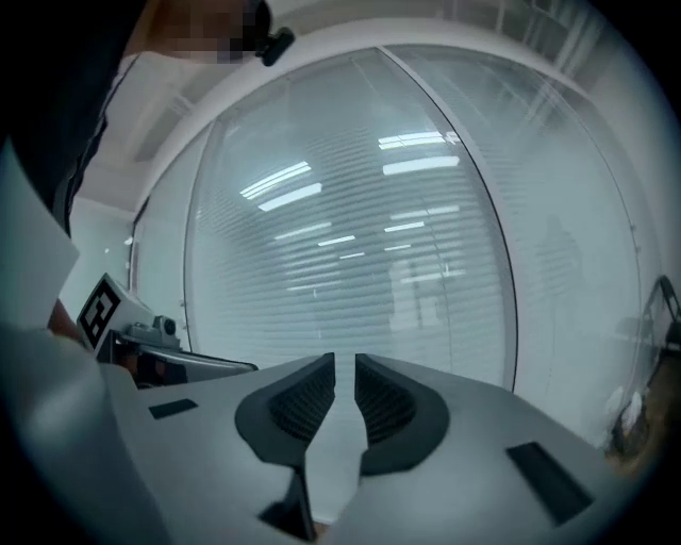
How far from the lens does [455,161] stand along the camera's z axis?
0.291 m

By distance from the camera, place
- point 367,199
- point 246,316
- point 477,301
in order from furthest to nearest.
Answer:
1. point 246,316
2. point 367,199
3. point 477,301

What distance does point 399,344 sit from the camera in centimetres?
30.3

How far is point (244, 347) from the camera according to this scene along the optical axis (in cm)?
40.2

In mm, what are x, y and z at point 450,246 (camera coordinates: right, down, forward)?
(219, -54, 291)

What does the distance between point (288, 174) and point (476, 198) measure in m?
0.483

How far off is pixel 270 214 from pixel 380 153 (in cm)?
33.1

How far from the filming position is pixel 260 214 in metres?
0.421

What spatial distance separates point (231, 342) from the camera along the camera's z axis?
41.5 centimetres

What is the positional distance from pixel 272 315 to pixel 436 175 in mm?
522

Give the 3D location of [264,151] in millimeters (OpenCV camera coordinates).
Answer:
(-272, -419, 445)

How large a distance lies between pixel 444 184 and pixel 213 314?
0.754m

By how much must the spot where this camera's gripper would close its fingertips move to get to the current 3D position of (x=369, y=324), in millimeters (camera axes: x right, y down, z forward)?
(62, 53, 217)

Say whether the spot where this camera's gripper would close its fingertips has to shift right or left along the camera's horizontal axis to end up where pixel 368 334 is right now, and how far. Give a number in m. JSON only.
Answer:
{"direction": "right", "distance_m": 0.060}

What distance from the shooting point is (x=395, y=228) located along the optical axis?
324mm

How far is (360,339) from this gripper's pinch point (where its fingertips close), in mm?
239

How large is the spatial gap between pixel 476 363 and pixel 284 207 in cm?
59.0

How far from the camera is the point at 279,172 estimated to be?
41.6 centimetres

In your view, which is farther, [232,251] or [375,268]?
[232,251]

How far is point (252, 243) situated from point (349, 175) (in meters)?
0.320

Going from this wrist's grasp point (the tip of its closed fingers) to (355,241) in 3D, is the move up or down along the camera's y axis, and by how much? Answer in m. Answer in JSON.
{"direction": "up", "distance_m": 0.123}

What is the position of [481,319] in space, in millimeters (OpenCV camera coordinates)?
(282, 96, 262)

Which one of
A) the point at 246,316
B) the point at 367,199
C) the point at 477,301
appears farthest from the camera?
the point at 246,316

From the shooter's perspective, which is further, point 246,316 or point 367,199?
point 246,316

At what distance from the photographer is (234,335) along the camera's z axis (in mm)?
413

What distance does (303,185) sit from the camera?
1.280 feet
